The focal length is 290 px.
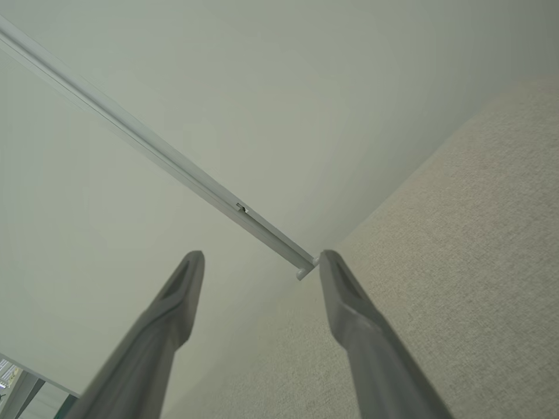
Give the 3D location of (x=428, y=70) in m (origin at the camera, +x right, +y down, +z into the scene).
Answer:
(0.307, -0.287, 0.634)

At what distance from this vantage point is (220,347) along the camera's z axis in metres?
0.924

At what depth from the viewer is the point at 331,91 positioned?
64.9cm

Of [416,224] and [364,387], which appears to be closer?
[364,387]

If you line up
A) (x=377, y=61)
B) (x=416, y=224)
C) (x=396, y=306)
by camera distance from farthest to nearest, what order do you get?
(x=377, y=61), (x=416, y=224), (x=396, y=306)

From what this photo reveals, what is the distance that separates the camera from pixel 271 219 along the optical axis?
0.761 meters

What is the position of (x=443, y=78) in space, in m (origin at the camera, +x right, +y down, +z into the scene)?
(0.341, -0.273, 0.639)

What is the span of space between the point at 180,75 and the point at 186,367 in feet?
3.026

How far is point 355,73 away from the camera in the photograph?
2.089ft

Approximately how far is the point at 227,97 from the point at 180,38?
0.148m

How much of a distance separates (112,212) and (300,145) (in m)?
0.533

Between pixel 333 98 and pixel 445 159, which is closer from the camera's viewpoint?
pixel 445 159

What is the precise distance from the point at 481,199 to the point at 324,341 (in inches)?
8.68

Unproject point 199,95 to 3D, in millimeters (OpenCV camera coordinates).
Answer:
(-180, -254, 650)

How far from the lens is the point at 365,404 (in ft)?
0.218

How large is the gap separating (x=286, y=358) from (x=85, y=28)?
752mm

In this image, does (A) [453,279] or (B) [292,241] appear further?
(B) [292,241]

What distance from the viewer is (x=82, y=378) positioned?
3.174 feet

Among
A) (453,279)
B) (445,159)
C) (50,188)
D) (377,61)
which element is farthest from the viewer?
(50,188)

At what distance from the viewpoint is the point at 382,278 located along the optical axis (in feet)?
1.064

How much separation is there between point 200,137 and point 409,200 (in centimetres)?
48.5

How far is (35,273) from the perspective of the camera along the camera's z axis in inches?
32.14

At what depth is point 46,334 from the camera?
89.7cm
